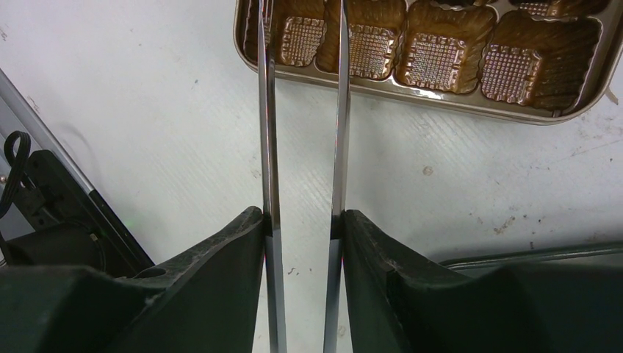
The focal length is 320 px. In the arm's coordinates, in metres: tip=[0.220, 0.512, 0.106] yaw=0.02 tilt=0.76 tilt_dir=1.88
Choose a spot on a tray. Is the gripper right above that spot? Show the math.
Tray: pixel (502, 59)
Spot straight below the gripper: (337, 183)
Offset right in the image ≈ 0.101 m
Offset up in the image ≈ 0.081 m
Image right, in the arm's axes = (cos(yaw), sin(yaw)) = (cos(0.02), sin(0.02)) = (1.000, 0.020)
Image up, in the arm's axes = (-sin(yaw), cos(yaw)) = (-0.020, 1.000)
Move = offset right · image right + offset up · image up = 0.101 · (1.000, 0.020) + 0.081 · (-0.020, 1.000) = (0.099, 0.083) m
New position = tip + move = (0.220, 0.512) + (0.099, 0.083) = (0.319, 0.595) m
Distance to move = √(0.099² + 0.083²) = 0.129 m
Lined up (within 0.02 m)? 0.129 ≥ 0.02, so no
